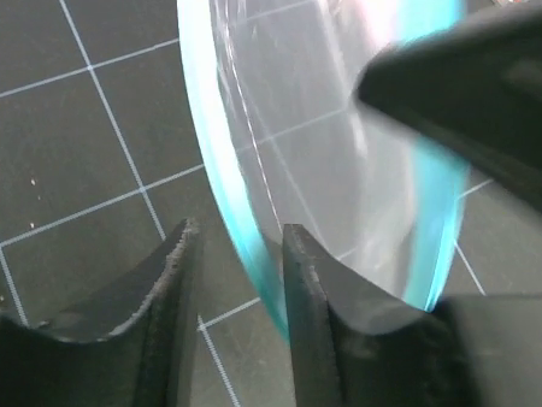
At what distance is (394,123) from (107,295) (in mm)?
76

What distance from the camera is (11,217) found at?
1.046 feet

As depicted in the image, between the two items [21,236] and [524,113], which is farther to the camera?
[21,236]

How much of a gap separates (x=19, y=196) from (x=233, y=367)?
0.19m

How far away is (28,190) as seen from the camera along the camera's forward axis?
32.6 centimetres

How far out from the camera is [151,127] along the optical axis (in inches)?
14.11

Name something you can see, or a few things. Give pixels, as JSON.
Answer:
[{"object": "bag", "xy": [229, 213]}]

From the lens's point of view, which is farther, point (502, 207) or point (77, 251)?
point (502, 207)

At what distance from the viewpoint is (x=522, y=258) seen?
0.40 m

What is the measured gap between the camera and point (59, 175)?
1.095ft

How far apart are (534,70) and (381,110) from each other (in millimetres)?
35

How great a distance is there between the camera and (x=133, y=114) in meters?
0.36

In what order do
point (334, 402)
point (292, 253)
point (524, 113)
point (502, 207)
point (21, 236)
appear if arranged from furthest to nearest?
point (502, 207) > point (21, 236) > point (292, 253) > point (524, 113) > point (334, 402)

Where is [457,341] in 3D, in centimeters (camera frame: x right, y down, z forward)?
(1.4, 1.1, 3.8)

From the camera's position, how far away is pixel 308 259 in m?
0.11

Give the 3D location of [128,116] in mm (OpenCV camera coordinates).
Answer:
(-110, -67, 356)

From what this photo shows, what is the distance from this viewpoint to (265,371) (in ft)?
1.09

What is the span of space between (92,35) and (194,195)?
0.510 feet
